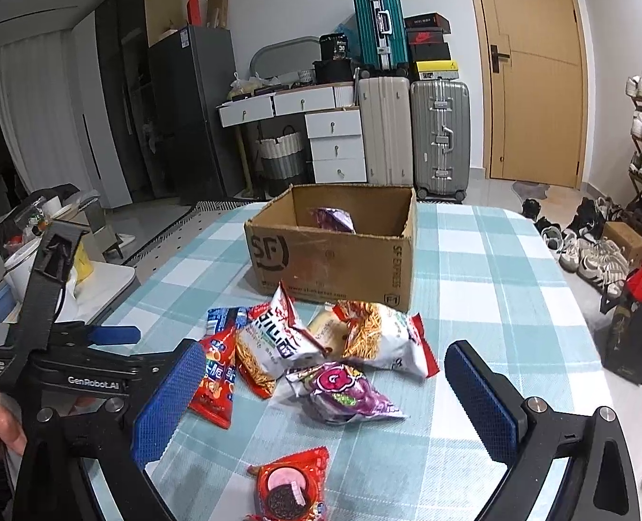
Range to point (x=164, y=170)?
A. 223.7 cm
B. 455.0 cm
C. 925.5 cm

A. 223.7 cm

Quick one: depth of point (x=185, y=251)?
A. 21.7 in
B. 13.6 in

A. 21.7 in

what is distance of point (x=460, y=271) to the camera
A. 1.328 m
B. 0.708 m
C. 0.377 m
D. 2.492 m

C. 0.377 m

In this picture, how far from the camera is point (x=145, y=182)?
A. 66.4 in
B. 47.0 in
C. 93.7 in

C. 93.7 in

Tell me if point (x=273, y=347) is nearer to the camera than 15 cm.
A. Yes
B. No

B. No

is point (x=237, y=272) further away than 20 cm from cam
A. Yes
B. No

A. Yes

